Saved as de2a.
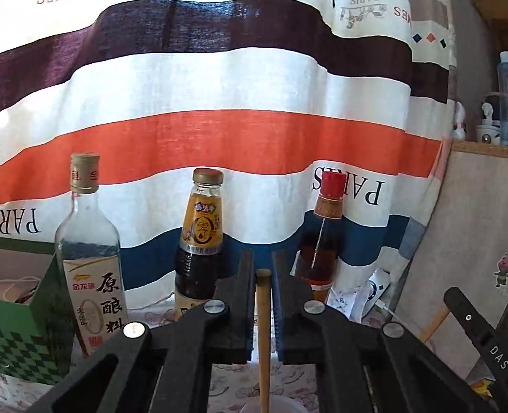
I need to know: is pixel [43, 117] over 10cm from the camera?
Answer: yes
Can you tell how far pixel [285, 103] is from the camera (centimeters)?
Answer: around 24.3cm
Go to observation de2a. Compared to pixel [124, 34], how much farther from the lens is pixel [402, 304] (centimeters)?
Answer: around 20.3cm
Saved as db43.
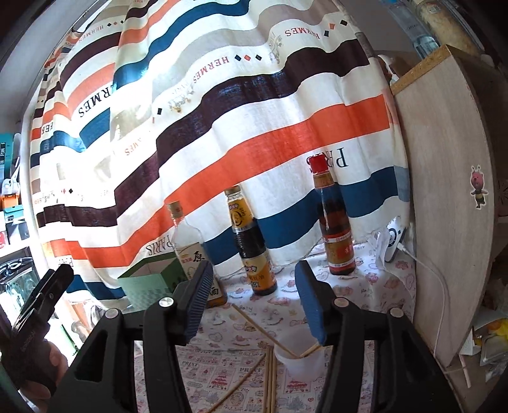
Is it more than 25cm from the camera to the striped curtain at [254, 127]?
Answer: yes
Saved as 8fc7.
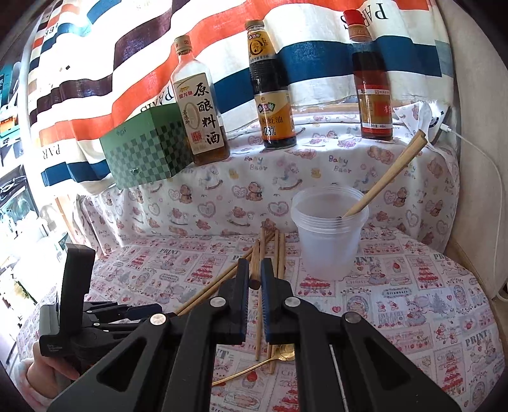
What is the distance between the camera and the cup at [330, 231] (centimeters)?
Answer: around 19.3cm
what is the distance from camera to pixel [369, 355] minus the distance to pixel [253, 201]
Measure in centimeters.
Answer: around -29.9cm
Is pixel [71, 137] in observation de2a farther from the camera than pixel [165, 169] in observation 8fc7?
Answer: no
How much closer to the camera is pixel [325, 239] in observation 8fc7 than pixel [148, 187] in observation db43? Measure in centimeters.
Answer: 25.2cm
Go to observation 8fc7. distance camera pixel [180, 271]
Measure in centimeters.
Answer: around 31.5cm
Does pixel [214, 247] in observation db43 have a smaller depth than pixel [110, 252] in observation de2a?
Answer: no
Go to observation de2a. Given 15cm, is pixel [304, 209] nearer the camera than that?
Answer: no
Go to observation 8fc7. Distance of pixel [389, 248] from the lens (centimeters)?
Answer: around 25.9cm
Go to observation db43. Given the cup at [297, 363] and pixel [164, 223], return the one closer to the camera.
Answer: the cup at [297, 363]
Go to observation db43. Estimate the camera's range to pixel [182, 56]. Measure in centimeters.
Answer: around 30.9cm
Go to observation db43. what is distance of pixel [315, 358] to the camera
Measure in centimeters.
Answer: around 25.5cm
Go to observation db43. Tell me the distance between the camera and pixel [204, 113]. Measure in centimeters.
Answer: around 35.2cm
